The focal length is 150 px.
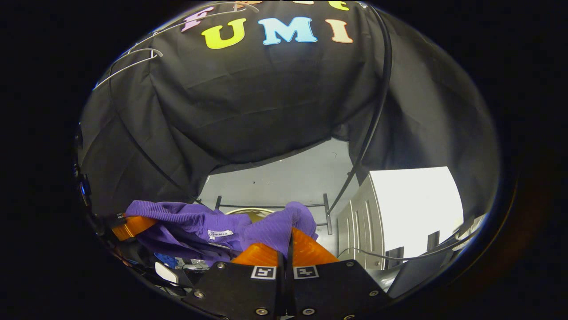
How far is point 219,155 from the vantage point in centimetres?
126.7

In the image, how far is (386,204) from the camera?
345 mm

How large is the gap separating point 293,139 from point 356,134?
59.6 centimetres

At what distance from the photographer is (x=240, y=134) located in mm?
1147

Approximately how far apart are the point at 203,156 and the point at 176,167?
0.317 m

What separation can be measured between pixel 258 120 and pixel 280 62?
546 millimetres

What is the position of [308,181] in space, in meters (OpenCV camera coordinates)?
(0.204, 0.179, 1.238)

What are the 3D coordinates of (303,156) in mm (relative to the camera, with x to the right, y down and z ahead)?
(186, -75, 1411)

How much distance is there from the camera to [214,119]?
98.9 cm

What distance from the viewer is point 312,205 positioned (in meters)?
1.067

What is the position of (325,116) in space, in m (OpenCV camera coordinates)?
(0.352, -0.457, 1.137)

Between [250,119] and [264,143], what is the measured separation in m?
0.297

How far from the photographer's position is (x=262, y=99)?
941 millimetres

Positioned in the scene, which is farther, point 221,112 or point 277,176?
point 277,176

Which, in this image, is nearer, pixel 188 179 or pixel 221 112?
pixel 221 112

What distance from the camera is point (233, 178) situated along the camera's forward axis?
4.545 ft

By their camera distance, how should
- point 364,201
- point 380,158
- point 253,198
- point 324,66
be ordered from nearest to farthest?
point 364,201 < point 324,66 < point 380,158 < point 253,198

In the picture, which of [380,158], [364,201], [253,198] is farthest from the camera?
[253,198]

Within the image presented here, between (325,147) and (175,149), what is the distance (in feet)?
4.956

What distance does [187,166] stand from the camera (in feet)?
3.977

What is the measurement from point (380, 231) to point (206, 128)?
51.49 inches

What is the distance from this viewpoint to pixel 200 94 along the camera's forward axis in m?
0.798

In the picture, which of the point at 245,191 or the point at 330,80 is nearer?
the point at 330,80
